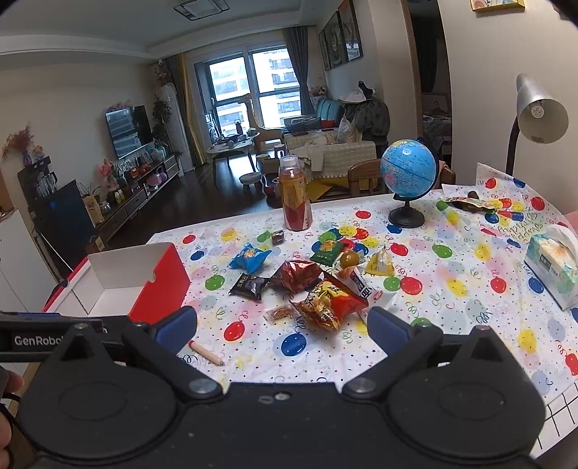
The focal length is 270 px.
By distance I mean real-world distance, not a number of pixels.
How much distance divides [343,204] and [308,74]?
4.414 m

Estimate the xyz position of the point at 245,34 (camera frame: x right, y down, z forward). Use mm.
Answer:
(-647, -3595, 3526)

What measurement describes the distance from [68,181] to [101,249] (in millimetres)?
901

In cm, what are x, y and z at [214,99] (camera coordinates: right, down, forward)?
(-133.5, -282.4, 452.7)

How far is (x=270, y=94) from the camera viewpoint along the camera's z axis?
447.6 centimetres

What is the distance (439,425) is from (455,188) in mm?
902

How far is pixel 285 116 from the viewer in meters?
4.673

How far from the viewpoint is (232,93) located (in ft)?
14.728

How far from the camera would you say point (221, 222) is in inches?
31.58

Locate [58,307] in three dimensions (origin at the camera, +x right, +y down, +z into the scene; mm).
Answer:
(-489, 135, 422)

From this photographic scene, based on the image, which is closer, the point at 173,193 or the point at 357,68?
the point at 357,68

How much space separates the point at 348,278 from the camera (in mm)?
443

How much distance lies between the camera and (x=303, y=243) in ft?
2.056

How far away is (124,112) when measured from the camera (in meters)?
3.079

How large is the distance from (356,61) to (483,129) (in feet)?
6.433

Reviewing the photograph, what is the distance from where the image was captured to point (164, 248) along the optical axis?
0.525m

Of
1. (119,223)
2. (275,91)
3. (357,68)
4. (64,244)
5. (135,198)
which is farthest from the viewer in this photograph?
(275,91)

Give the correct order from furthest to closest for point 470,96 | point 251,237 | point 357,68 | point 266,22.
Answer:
point 266,22 → point 357,68 → point 470,96 → point 251,237

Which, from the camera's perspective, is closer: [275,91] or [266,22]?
[266,22]

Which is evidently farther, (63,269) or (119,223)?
(119,223)

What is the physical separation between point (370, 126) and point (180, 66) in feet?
12.793

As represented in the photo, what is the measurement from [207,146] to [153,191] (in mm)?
1785

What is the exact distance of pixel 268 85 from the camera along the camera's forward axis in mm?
4380
